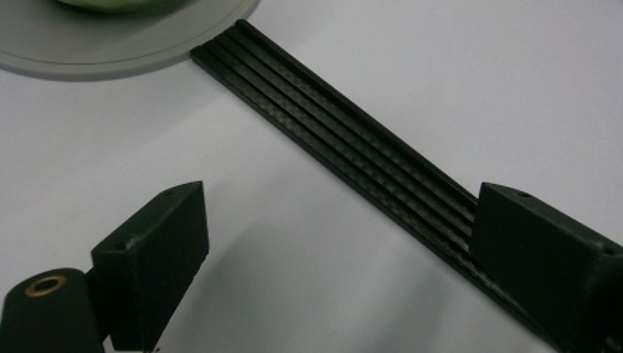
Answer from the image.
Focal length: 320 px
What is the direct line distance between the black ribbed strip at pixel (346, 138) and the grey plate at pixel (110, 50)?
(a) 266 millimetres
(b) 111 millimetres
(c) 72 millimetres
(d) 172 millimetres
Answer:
b
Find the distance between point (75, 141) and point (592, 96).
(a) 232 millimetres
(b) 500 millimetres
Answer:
a
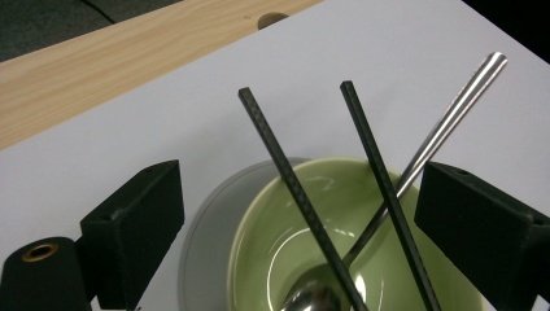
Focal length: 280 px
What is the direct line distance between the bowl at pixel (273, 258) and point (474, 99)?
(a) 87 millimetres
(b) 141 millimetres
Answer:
b
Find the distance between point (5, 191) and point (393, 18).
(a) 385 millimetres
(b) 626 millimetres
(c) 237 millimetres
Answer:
a
